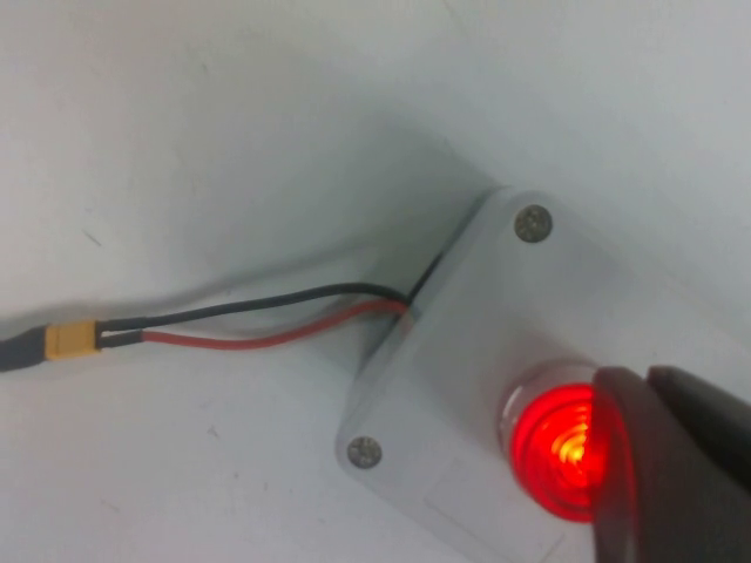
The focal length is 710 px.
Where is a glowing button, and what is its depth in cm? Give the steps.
Position in the image: (552, 450)
Edges: (557, 386), (557, 516)
Apparent size = 516 − 386 = 130 px
Physical size ≈ 2.5 cm
Distance from the camera = focal length × physical size / apparent size = 710 × 2.5 / 130 = 13.7 cm
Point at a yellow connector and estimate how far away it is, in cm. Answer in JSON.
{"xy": [70, 340], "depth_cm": 21.7}
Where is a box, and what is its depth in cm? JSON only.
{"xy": [464, 340], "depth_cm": 14.2}
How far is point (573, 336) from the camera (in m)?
0.139
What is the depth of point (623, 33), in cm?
19.6
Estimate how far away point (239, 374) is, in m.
0.220
